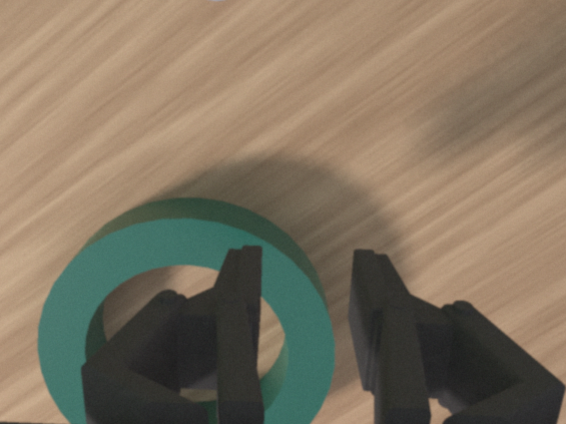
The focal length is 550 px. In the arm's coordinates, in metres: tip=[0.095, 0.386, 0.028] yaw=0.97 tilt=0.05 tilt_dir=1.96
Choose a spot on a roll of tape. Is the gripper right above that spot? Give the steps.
Roll of tape: pixel (201, 245)
Where the gripper would land: (296, 223)
Offset right in the picture ~ -0.035 m
Offset up in the picture ~ -0.001 m
Picture right, in the arm's axes = (cos(yaw), sin(yaw)) = (cos(0.97), sin(0.97)) = (0.565, 0.825)
Picture up, in the arm's axes = (-sin(yaw), cos(yaw)) = (-0.825, 0.565)
Move = offset right * picture right + offset up * picture up = -0.035 * (0.565, 0.825) + (-0.001) * (-0.825, 0.565) = (-0.019, -0.029) m
New position = tip + move = (0.095, 0.386) + (-0.019, -0.029) = (0.076, 0.357) m
Length of the move = sqrt((-0.019)**2 + (-0.029)**2) = 0.035 m
Lined up (within 0.02 m)? 0.035 >= 0.02, so no
